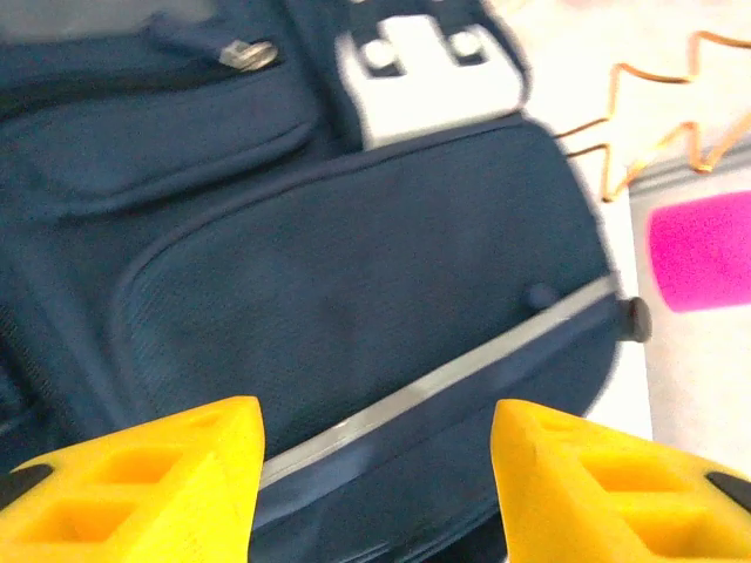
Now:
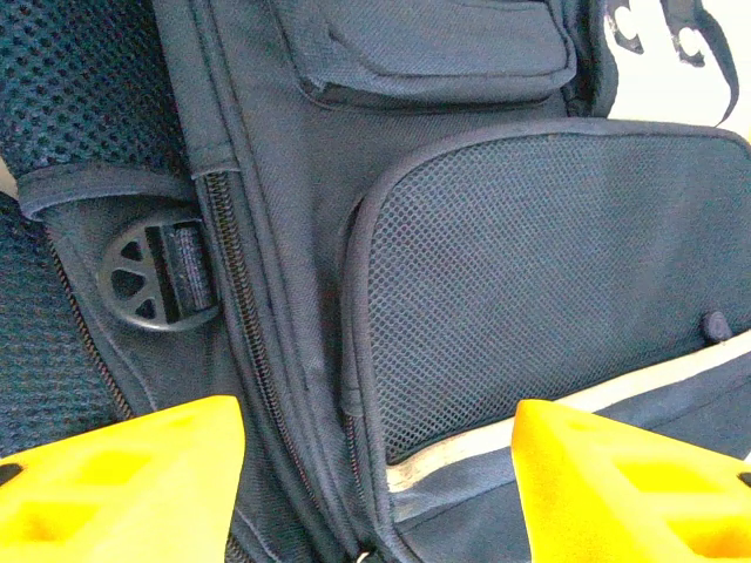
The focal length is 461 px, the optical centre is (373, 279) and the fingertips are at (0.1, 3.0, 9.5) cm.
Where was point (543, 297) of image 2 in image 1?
[333, 322]
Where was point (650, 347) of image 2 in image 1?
[465, 334]
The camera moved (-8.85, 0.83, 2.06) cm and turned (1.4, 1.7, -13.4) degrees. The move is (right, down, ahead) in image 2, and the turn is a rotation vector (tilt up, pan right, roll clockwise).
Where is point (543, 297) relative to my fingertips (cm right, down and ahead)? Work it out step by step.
Match in image 1: (333, 322)
Lens distortion: small
Without the rotation = (333, 322) rotated by (-1.4, -1.7, 13.4) degrees = (309, 321)
Parallax in x = 309 - 543 = -234 px
Pixels from centre = 309 - 373 = -64 px
Depth = (focal length * move right - pixels from centre * move ahead) / parallax = (461 * (-8.85) - (-64) * 2.06) / (-234) = (-4079.85 - (-131.84)) / (-234) = -3948.01 / (-234) = 16.9 cm
Right of the camera = (x - centre x) * depth / focal length = (543 - 373) * 16.9 / 461 = 6.2 cm
Down from the camera = (y - centre y) * depth / focal length = (297 - 279) * 16.9 / 461 = 0.7 cm
From the fingertips = (right, down, depth) - fingertips = (6.2, 0.7, 16.9) - (0.1, 3.0, 9.5) = (6.1, -2.3, 7.4) cm
Between the fingers? no
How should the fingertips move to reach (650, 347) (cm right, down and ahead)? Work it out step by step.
Match in image 1: (465, 334)
Lens distortion: small
Without the rotation = (465, 334) rotated by (-1.4, -1.7, 13.4) degrees = (435, 363)
Parallax in x = 435 - 650 = -215 px
Pixels from centre = 435 - 373 = 62 px
Depth = (focal length * move right - pixels from centre * move ahead) / parallax = (461 * (-8.85) - 62 * 2.06) / (-215) = (-4079.85 - 127.72) / (-215) = -4207.57 / (-215) = 19.6 cm
Right of the camera = (x - centre x) * depth / focal length = (650 - 373) * 19.6 / 461 = 11.8 cm
Down from the camera = (y - centre y) * depth / focal length = (347 - 279) * 19.6 / 461 = 2.9 cm
From the fingertips = (right, down, depth) - fingertips = (11.8, 2.9, 19.6) - (0.1, 3.0, 9.5) = (11.7, -0.1, 10.1) cm
Between the fingers? no
